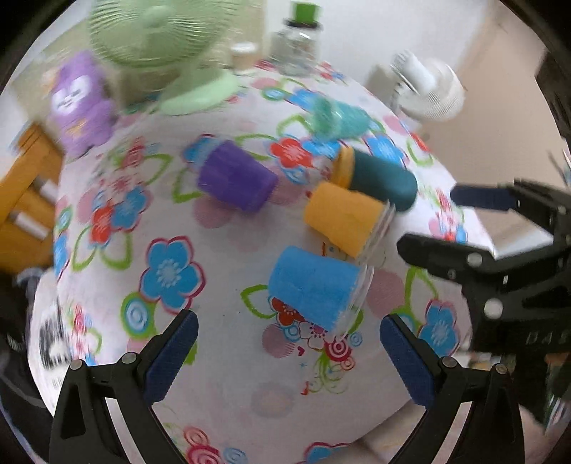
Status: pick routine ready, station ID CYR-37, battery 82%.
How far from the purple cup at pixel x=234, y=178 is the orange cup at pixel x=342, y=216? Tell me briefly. Approximately 0.114 metres.
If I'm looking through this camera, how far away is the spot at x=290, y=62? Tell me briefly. I'd estimate 0.346 metres.
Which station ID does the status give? CYR-37
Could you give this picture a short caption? Colourful cups lie on their sides on a floral tabletop beneath a black gripper.
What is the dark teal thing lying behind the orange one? A cup on its side
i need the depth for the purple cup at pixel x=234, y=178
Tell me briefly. Close to 0.210 metres.
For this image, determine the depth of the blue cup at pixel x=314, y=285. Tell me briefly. Somewhere near 0.176 metres.
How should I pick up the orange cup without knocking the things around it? Grip it gently around its sides and lift it straight up before moving it away.
